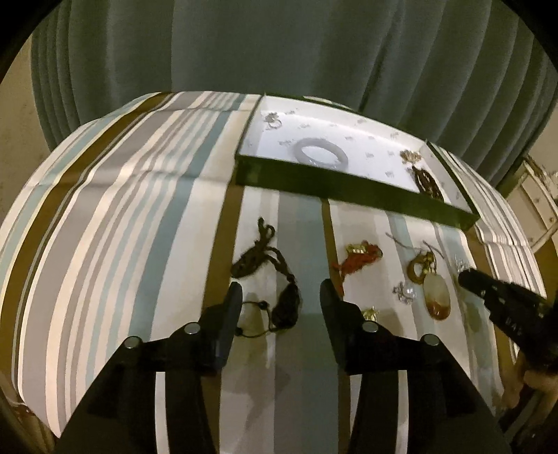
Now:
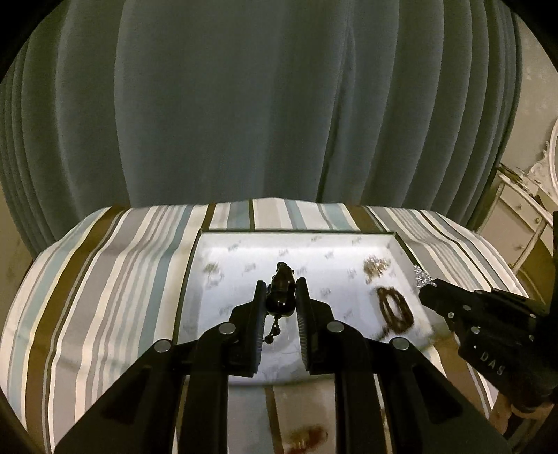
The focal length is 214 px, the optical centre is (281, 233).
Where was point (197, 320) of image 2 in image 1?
[257, 144]
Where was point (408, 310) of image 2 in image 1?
[438, 189]
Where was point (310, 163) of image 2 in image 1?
[353, 88]
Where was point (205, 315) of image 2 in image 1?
[264, 146]
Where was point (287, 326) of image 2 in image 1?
[339, 162]
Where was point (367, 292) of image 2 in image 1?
[404, 168]
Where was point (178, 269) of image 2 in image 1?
[238, 118]
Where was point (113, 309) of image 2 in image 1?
[168, 139]
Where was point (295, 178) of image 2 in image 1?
[338, 99]
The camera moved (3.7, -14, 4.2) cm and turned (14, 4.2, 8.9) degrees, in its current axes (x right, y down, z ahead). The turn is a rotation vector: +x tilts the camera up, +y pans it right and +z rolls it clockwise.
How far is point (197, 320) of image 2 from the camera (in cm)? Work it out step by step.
Match in image 1: (257, 144)
Lens distortion: too large to triangulate
Depth by eye ≈ 22.1 cm
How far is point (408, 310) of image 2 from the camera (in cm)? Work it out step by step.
Match in image 1: (438, 189)
Lens distortion: too large to triangulate
Depth by eye ≈ 24.3 cm
